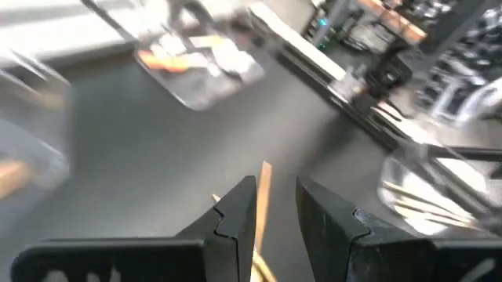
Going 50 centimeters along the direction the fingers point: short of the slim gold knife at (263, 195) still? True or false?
False.

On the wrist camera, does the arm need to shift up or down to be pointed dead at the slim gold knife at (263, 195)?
Shift down, then it points at the slim gold knife at (263, 195).

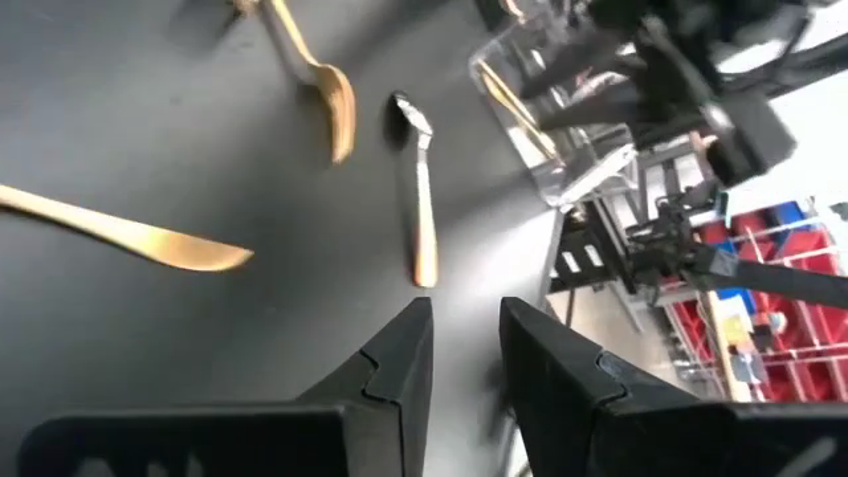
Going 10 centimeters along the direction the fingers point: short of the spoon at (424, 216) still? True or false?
True.

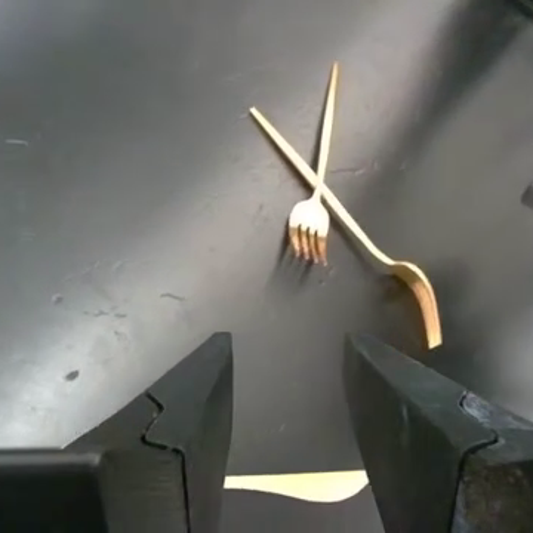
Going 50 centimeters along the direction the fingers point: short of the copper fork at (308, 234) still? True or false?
False.

